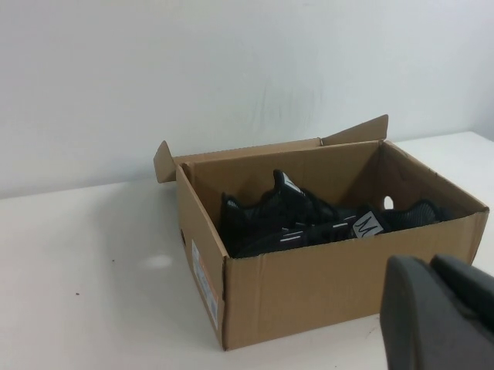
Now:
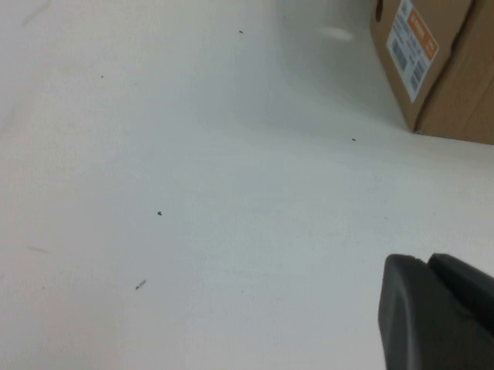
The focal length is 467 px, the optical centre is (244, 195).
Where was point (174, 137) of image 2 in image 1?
out of view
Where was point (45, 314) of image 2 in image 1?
out of view
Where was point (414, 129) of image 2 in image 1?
[225, 349]
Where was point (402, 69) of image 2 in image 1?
[206, 298]
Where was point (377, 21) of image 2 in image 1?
[185, 245]
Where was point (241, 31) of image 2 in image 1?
[77, 293]
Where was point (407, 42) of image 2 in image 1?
[202, 279]
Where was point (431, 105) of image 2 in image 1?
[227, 333]
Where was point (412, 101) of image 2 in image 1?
[216, 328]
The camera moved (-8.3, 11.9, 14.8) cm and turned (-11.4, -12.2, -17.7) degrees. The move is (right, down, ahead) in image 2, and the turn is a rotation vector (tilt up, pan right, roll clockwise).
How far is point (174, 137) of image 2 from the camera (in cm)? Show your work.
Same point in image 1: out of view, so can't triangulate
Depth by eye ≈ 32.8 cm
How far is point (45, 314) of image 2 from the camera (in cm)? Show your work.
Same point in image 1: out of view, so can't triangulate
Depth by eye ≈ 21.7 cm
